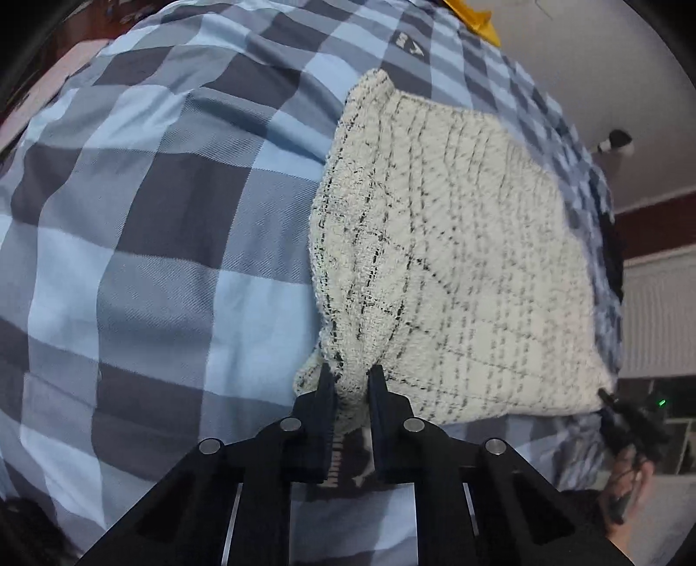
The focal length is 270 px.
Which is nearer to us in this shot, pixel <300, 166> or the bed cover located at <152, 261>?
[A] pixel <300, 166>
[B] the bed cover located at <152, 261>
B
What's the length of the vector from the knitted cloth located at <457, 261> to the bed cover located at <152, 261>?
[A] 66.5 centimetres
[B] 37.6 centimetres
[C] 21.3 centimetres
C
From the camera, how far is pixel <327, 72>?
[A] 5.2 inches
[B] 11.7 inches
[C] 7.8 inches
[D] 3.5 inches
C
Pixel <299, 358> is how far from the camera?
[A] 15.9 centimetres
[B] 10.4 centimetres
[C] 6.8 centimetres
A
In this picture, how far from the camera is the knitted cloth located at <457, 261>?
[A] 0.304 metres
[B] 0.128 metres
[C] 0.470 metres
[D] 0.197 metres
D
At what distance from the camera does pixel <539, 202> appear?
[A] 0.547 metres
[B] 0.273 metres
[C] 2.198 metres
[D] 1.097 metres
B
